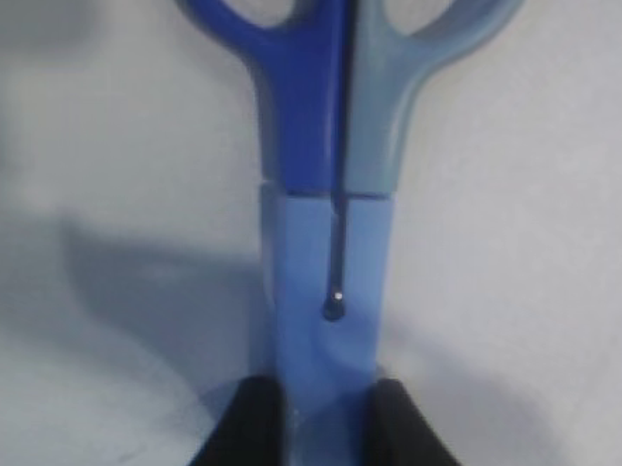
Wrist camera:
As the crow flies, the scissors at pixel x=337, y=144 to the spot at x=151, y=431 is 57 millimeters.
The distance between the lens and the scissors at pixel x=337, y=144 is 102 millimeters.
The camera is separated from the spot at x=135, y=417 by 115 millimeters.
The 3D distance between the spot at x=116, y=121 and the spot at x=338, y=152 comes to 33 millimeters.
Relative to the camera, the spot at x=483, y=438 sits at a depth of 122 millimeters.
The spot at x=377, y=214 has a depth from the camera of 107 millimeters.
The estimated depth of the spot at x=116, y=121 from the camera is 103 millimeters.
